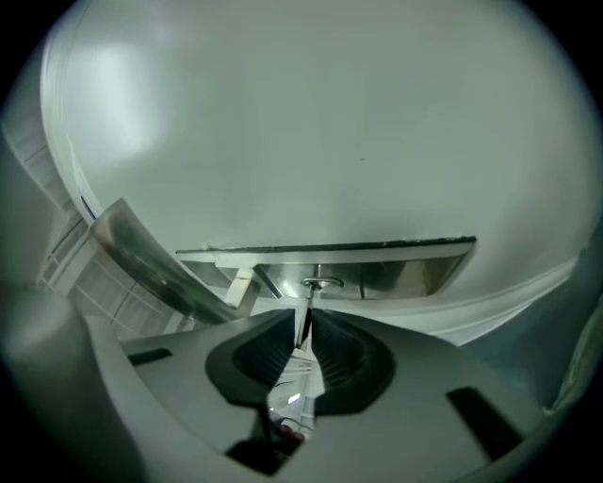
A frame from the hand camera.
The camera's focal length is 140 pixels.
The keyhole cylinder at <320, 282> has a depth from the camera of 5 inches.
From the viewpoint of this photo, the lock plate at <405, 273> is 4 inches away.
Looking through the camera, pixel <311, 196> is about 3 inches away.
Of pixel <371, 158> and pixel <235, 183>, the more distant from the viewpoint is pixel <235, 183>.
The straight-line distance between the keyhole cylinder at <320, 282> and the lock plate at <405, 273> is 3 inches.
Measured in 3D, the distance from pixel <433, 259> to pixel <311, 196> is 4 inches.
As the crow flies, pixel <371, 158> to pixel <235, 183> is 3 inches.
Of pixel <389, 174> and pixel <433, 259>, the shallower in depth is pixel <389, 174>.
